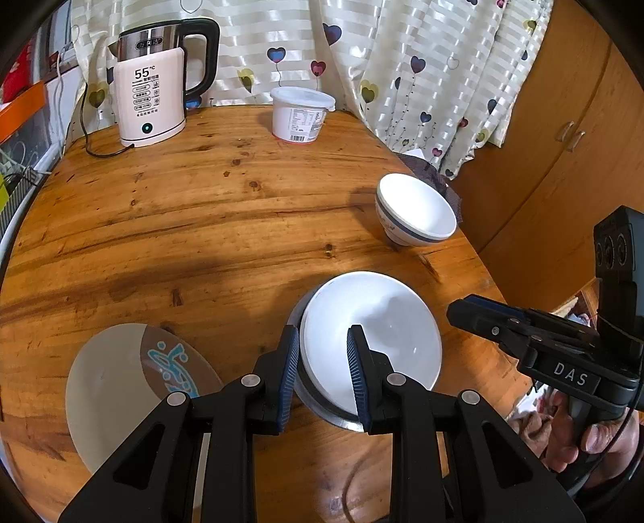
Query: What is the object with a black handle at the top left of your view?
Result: It is an electric kettle with a pale body.
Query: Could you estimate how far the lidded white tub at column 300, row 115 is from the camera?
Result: Roughly 35.6 centimetres.
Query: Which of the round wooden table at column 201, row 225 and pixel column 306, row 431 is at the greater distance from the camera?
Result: It's the round wooden table at column 201, row 225.
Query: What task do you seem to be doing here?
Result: Handling dishes on a table
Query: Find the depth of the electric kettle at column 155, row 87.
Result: About 25.4 centimetres.
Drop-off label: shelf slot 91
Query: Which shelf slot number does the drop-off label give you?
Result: The label gives shelf slot 91.
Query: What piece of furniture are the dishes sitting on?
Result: Table
